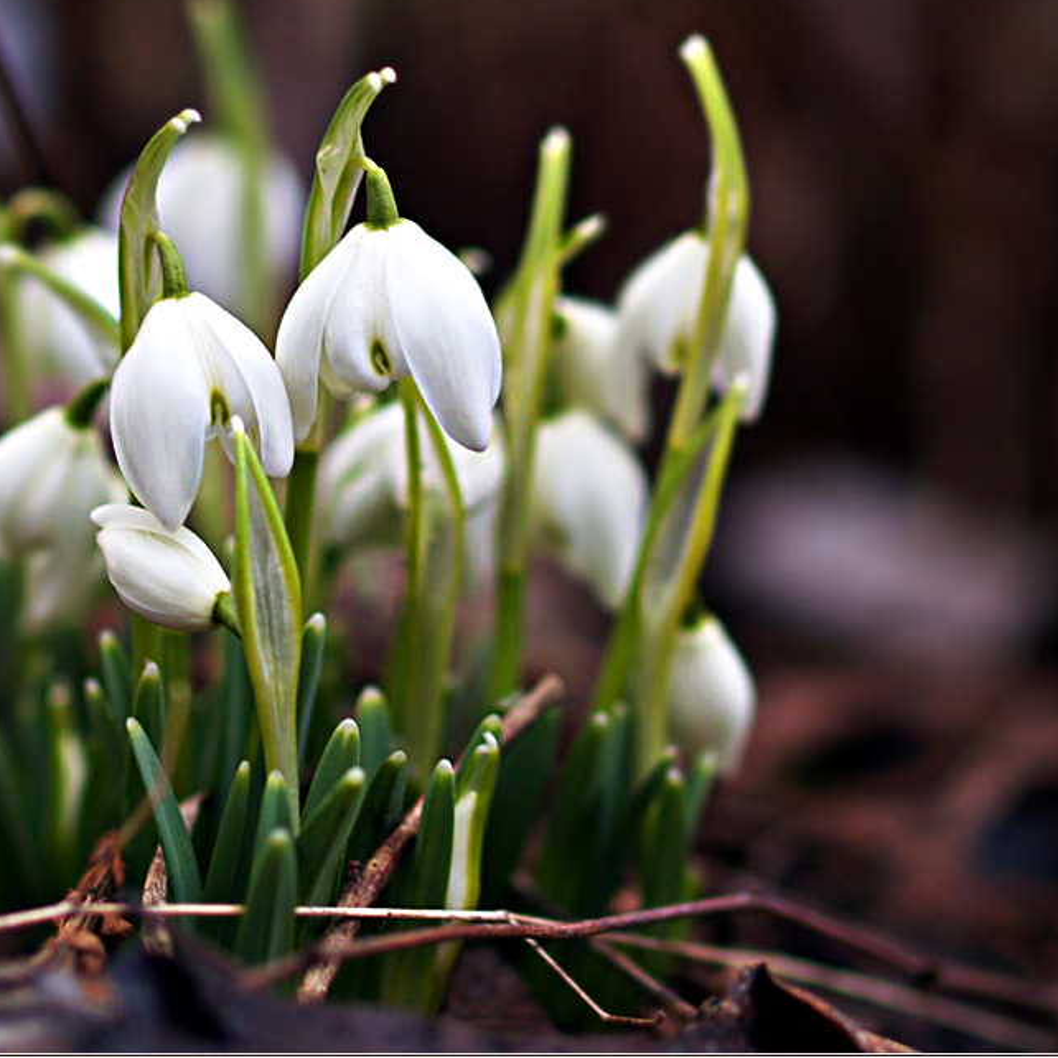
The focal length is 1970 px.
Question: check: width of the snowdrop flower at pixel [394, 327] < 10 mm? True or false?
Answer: false

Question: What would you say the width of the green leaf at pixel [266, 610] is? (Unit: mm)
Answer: The physical width of the green leaf at pixel [266, 610] comes out to 6 mm.

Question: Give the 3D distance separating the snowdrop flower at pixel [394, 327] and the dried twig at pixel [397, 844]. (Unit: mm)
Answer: Measured in 3D, the distance from the snowdrop flower at pixel [394, 327] to the dried twig at pixel [397, 844] is 62 mm.

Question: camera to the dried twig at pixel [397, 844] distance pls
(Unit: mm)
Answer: In this image, the depth of the dried twig at pixel [397, 844] is roughly 223 mm.

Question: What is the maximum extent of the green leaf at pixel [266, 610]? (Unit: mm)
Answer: The maximum extent of the green leaf at pixel [266, 610] is roughly 44 mm.

